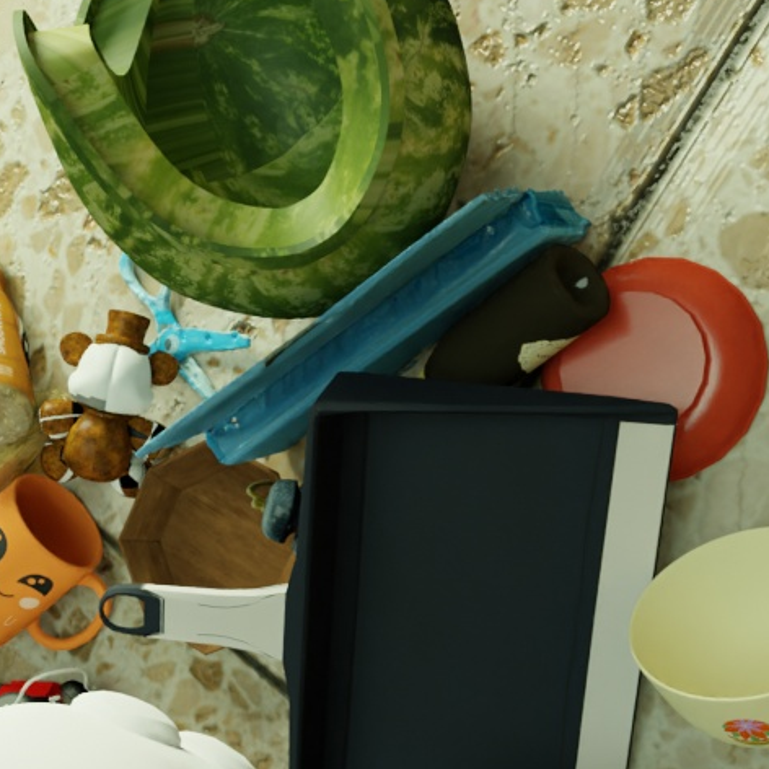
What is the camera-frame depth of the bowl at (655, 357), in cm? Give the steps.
Opposite edges: (603, 275), (765, 394)
Physical span parallel to the image plane: about 10.6 cm
Span in pixels = sqrt((765 - 603)^2 + (394 - 275)^2) = 201 px
Focal length: about 1490 px
Distance = focal length * physical span / span in pixels = 1490 * 10.6 / 201 = 78.6 cm
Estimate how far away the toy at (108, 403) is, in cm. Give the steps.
Opposite edges: (134, 312), (80, 478)
Physical span parallel to the image plane: about 11.1 cm
Span in pixels = sqrt((134 - 80)^2 + (478 - 312)^2) = 175 px
Distance = focal length * physical span / span in pixels = 1490 * 11.1 / 175 = 94.5 cm
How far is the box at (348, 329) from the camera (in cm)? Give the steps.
Opposite edges: (213, 453), (561, 194)
Physical span parallel to the image plane: about 23.2 cm
Span in pixels = sqrt((561 - 213)^2 + (453 - 194)^2) = 434 px
Distance = focal length * physical span / span in pixels = 1490 * 23.2 / 434 = 79.6 cm
